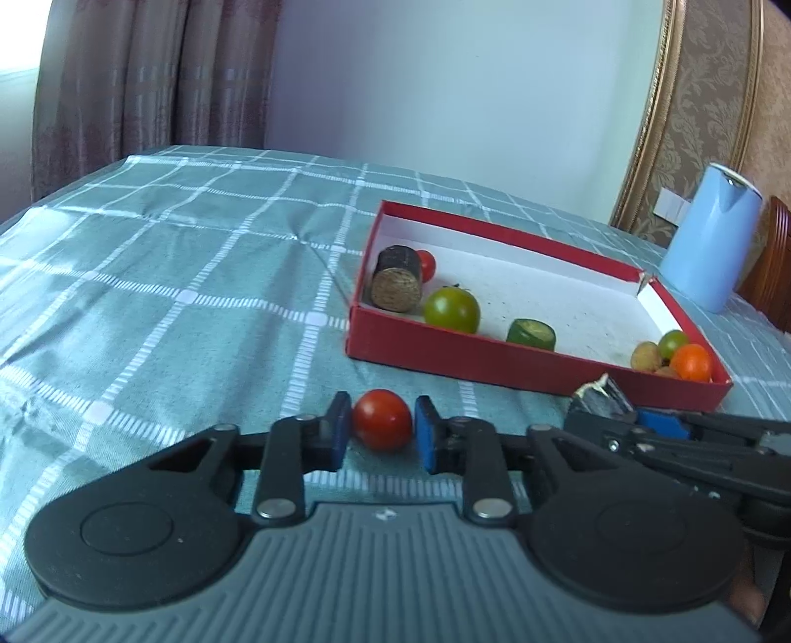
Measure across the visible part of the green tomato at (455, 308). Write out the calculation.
Actual size ≈ 3.4 cm
Endpoints: (425, 301), (480, 314)
Apparent size = √((480 - 425)² + (314 - 301)²) = 57 px
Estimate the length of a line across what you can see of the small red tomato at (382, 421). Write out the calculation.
Actual size ≈ 2.5 cm
Endpoints: (382, 389), (382, 450)
Apparent size = 450 - 389 = 61 px
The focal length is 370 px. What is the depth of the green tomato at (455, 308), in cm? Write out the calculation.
Depth = focal length · actual size / apparent size = 370 · 3.4 / 57 = 22.1 cm
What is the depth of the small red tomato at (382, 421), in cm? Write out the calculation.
Depth = focal length · actual size / apparent size = 370 · 2.5 / 61 = 15.2 cm
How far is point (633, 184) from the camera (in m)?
0.84
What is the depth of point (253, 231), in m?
0.31
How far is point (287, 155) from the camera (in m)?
0.59
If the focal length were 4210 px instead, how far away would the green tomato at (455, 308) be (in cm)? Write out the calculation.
Depth = focal length · actual size / apparent size = 4210 · 3.4 / 57 = 251.1 cm
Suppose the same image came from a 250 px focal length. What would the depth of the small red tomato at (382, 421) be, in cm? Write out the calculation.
Depth = focal length · actual size / apparent size = 250 · 2.5 / 61 = 10.2 cm
